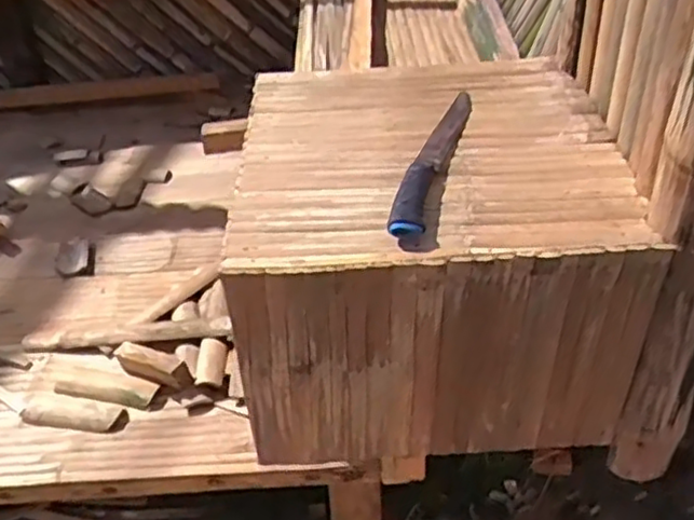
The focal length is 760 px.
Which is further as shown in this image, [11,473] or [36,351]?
[36,351]

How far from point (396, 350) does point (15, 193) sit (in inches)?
68.47

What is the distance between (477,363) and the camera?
0.838 meters

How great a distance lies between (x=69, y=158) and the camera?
2.286 m

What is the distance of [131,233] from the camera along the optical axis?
81.11 inches

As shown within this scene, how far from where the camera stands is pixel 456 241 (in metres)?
0.778

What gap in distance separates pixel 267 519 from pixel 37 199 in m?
1.136

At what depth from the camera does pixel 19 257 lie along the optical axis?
1.965 metres

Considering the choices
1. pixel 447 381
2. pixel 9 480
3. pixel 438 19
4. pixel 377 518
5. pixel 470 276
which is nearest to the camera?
pixel 470 276

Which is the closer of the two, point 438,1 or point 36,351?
point 36,351

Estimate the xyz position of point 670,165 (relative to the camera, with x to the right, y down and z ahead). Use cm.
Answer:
(30.8, -9.0, 71.2)

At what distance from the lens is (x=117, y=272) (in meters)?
1.925

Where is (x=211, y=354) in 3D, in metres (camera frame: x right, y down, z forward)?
(-0.281, 0.196, 1.580)

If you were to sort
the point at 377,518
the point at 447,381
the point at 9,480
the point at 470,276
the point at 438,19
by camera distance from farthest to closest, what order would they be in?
the point at 438,19, the point at 377,518, the point at 9,480, the point at 447,381, the point at 470,276

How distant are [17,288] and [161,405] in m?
0.562

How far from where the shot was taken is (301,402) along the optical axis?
2.826 ft

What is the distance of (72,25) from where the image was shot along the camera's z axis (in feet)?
8.291

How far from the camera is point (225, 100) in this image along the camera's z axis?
2667mm

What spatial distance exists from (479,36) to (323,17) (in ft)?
1.417

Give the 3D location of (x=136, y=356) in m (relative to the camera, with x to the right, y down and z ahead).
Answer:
(-0.441, 0.203, 1.606)

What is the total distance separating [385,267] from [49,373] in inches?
45.11

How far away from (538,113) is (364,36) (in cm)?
77.2

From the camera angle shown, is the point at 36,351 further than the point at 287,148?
Yes
